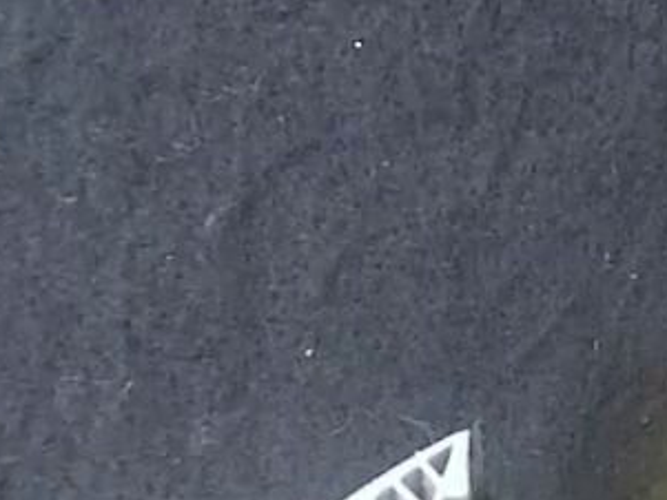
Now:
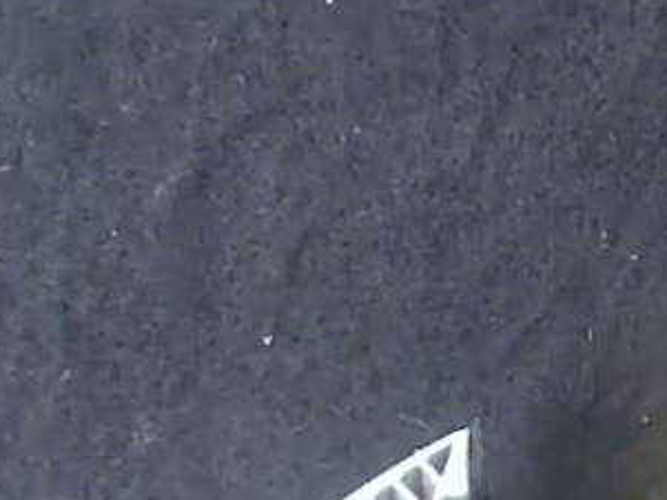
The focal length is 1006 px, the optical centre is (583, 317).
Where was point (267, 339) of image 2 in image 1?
[308, 352]
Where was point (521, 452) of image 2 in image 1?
[536, 451]
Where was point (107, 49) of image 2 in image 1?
[161, 92]
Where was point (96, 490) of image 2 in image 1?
[158, 487]
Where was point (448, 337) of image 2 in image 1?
[470, 349]
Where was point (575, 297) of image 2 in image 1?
[582, 312]
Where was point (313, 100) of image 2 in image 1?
[346, 137]
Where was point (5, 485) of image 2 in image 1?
[77, 483]
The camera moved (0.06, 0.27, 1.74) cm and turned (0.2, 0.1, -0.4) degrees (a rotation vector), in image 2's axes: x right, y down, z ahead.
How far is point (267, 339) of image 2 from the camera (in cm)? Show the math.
Same point in image 1: (308, 352)
Lens distortion: small
Corrected for the turn = (308, 352) rotated by (-0.2, -0.1, 0.4) degrees = (306, 354)
Shift in x = 306 - 267 = 39 px
Pixels from centre = 306 - 583 = -277 px
Depth = (focal length × move right - pixels from centre × move ahead) / shift = (1006 × 0.06 - (-277) × 1.74) / 39 = (60.36 - (-481.98)) / 39 = 542.34 / 39 = 13.9 cm
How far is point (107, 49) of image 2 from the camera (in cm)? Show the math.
Same point in image 1: (161, 92)
Lens distortion: small
Corrected for the turn = (161, 92) rotated by (-0.2, -0.1, 0.4) degrees = (161, 93)
Shift in x = 161 - 107 = 54 px
Pixels from centre = 161 - 583 = -422 px
Depth = (focal length × move right - pixels from centre × move ahead) / shift = (1006 × 0.06 - (-422) × 1.74) / 54 = (60.36 - (-734.28)) / 54 = 794.64 / 54 = 14.7 cm
